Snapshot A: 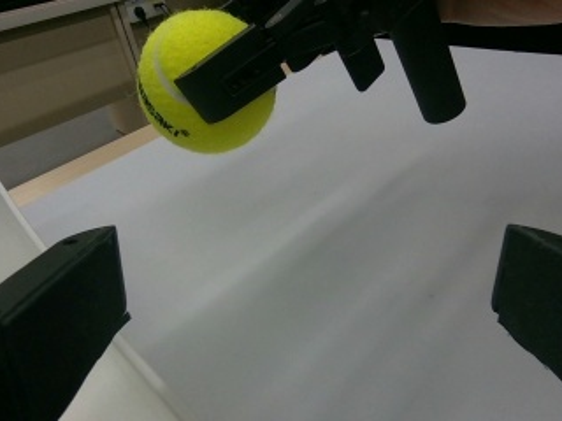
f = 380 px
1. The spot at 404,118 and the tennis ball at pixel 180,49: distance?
325 mm
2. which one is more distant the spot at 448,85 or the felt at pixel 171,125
the spot at 448,85
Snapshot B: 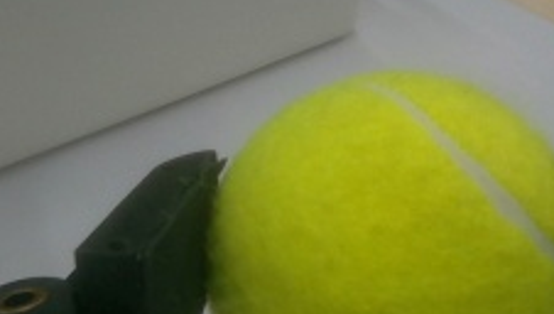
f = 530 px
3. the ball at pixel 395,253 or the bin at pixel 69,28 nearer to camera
the ball
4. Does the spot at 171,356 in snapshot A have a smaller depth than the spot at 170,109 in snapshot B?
yes
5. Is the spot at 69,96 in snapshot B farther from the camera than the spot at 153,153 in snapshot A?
no
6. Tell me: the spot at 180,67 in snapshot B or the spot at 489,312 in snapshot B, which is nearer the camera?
the spot at 489,312 in snapshot B
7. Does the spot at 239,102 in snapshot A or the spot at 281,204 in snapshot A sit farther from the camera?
the spot at 281,204 in snapshot A
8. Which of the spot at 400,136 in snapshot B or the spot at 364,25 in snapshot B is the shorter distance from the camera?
the spot at 400,136 in snapshot B
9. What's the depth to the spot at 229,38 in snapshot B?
298 mm
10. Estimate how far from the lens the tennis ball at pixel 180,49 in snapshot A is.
162 mm
